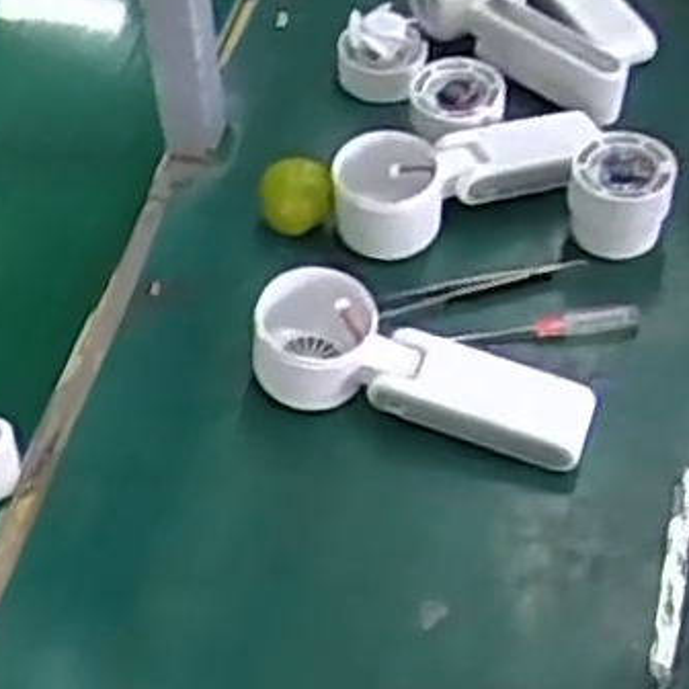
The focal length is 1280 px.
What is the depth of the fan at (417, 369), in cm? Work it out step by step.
Endpoints: (254, 325), (596, 406)
Physical size: about 17.1 cm
Apparent size = sqrt((596 - 254)^2 + (406 - 325)^2) = 351 px
Distance = focal length * physical size / apparent size = 1280 * 17.1 / 351 = 62.4 cm
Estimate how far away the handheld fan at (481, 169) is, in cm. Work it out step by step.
Endpoints: (331, 161), (601, 133)
Physical size: about 15.3 cm
Apparent size = sqrt((601 - 331)^2 + (161 - 133)^2) = 271 px
Distance = focal length * physical size / apparent size = 1280 * 15.3 / 271 = 72.3 cm
